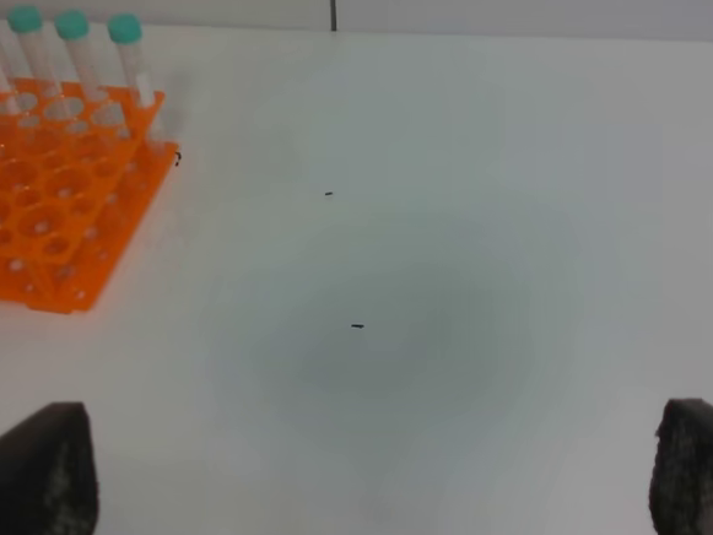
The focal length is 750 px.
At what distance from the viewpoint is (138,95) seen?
1.723 ft

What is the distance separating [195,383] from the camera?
0.445 metres

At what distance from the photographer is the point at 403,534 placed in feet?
1.266

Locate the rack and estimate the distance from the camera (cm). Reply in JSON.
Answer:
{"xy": [41, 200], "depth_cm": 46.8}

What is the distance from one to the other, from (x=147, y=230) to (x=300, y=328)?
0.463 ft

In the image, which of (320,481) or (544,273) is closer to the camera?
(320,481)

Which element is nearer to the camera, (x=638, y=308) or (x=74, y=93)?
(x=638, y=308)

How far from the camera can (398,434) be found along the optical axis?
0.422 m

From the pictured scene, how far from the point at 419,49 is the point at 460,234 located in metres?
0.230

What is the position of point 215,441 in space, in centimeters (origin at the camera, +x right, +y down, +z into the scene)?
(-7.9, 9.7, 42.0)

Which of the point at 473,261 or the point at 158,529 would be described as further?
the point at 473,261

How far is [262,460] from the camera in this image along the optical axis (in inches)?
16.24

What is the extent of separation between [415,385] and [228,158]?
0.800 ft

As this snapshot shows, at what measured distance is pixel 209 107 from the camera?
619 mm

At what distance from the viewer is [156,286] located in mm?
494

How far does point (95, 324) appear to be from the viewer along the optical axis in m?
0.474

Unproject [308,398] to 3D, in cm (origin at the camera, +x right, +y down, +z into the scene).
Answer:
(-2.8, 7.7, 43.8)

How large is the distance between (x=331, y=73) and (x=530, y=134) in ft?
0.592
